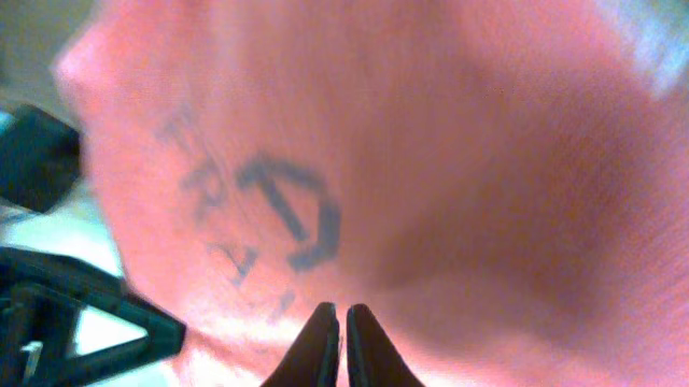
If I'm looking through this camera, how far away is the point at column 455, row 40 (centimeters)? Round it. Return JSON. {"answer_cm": 11}
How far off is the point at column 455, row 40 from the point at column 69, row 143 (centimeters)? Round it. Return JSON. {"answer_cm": 20}
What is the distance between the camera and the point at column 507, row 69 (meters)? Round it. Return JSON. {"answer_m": 0.10}
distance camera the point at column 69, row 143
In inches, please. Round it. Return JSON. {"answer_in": 7}
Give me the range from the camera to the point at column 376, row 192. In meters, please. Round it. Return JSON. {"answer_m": 0.13}
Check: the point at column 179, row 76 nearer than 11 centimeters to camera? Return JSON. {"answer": false}
